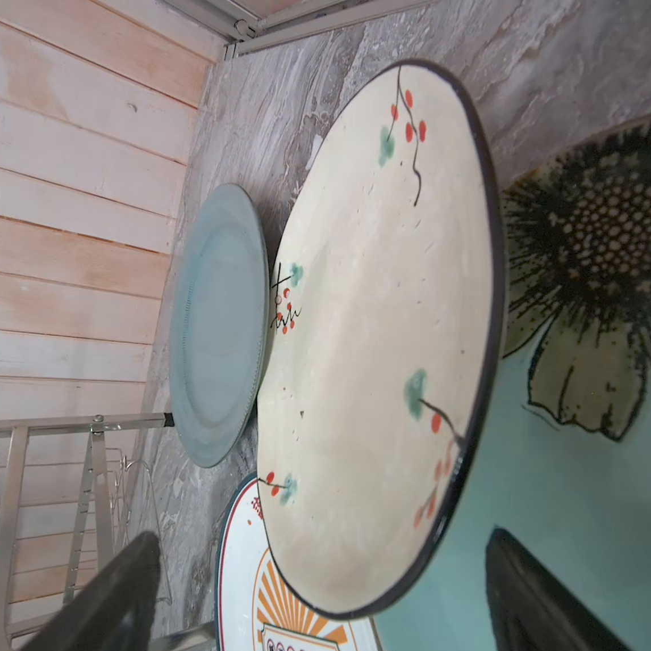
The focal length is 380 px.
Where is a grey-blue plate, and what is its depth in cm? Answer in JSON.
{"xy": [220, 308], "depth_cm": 34.4}
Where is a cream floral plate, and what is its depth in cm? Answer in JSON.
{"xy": [390, 263], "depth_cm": 14.6}
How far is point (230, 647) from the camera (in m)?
0.264
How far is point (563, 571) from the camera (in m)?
0.111
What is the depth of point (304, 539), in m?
0.165
